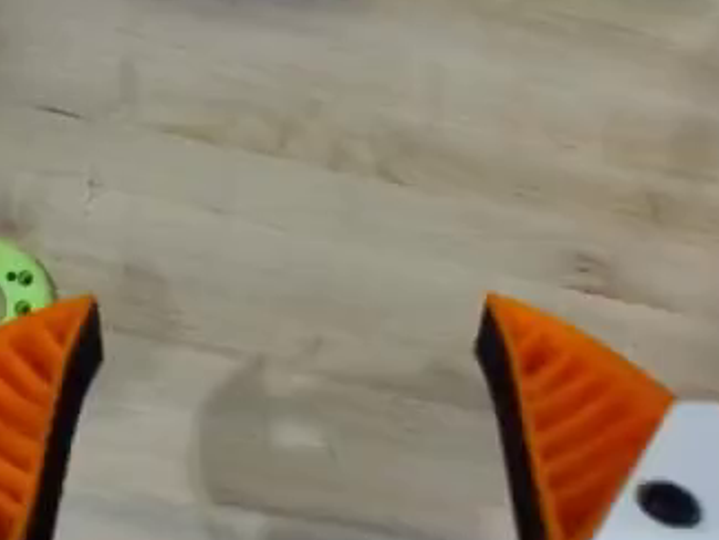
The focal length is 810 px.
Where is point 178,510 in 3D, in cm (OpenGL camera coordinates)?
(-12.2, -16.1, -52.9)

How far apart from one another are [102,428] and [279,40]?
12.10 inches

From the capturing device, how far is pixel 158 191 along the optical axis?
563 millimetres

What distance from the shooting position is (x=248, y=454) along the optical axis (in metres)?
0.544

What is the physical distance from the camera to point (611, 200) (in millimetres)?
625

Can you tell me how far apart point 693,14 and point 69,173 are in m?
0.492

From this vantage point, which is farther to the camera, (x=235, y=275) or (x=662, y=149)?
(x=662, y=149)

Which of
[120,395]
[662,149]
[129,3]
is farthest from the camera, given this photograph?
[662,149]

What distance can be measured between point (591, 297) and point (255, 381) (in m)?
0.251

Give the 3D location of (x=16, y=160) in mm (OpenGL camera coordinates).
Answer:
(-242, 78, -549)

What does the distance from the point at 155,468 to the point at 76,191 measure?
20.1cm

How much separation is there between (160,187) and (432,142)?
201mm

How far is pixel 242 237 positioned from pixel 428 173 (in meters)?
0.144

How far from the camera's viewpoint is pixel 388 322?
577 millimetres

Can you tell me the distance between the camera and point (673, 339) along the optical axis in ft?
2.015

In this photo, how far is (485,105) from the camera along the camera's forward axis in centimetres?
62.0

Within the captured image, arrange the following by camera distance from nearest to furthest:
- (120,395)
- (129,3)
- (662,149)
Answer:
1. (120,395)
2. (129,3)
3. (662,149)

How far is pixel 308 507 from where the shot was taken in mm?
545

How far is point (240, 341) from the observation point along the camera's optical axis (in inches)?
21.88

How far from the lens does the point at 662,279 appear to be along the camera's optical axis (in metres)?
0.621

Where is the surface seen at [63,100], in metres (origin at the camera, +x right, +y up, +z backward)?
(-0.212, 0.122, -0.562)

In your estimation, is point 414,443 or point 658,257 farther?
point 658,257
